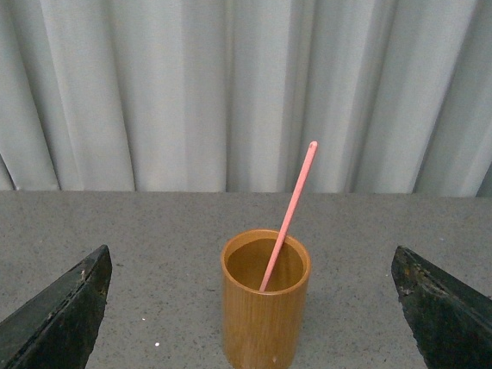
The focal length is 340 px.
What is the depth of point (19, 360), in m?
0.06
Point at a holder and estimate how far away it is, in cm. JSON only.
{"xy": [265, 303], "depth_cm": 28.2}
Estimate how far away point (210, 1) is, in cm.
47.6
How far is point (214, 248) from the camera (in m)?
0.51
